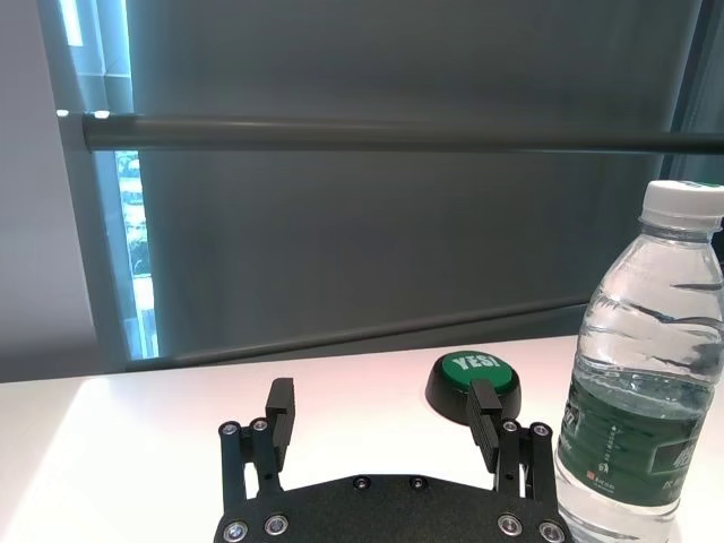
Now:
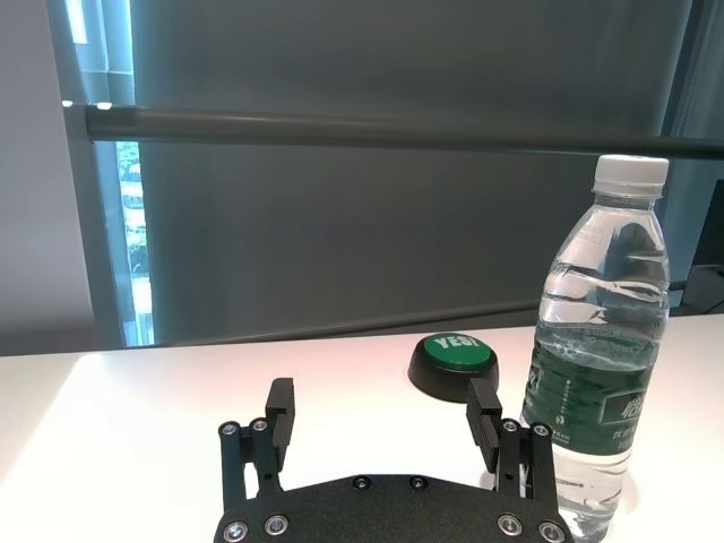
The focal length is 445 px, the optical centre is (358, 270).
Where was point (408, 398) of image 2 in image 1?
[424, 420]
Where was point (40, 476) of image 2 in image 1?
[40, 523]
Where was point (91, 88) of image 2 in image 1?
[87, 94]
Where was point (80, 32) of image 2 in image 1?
[76, 34]
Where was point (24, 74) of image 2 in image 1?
[16, 85]
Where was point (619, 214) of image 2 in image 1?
[671, 247]
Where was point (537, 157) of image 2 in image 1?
[546, 155]
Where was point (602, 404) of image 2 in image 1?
[652, 453]
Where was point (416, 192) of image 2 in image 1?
[423, 193]
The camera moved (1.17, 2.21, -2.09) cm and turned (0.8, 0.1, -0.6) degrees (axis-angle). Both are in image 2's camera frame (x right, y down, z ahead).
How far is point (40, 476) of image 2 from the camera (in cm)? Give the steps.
Same point in image 1: (40, 523)
Lens distortion: small
Corrected for the turn = (40, 523) rotated by (-0.8, -0.1, 0.6) degrees = (34, 528)
Parallax in y = 528 - 476 = 52 px
Pixels from centre = 528 - 270 = 258 px
Depth = (focal length · move down - pixels from centre · move ahead) / parallax = (445 · 2.21 - 258 · (-2.09)) / 52 = (983.45 - (-539.22)) / 52 = 1522.67 / 52 = 29.3 cm
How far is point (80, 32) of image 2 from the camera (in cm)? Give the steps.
Same point in image 1: (76, 34)
Lens distortion: small
Corrected for the turn = (76, 34) rotated by (-0.8, -0.1, 0.6) degrees = (79, 39)
Parallax in y = 39 - 32 = 7 px, too small to triangulate
Depth ≈ 75.0 cm
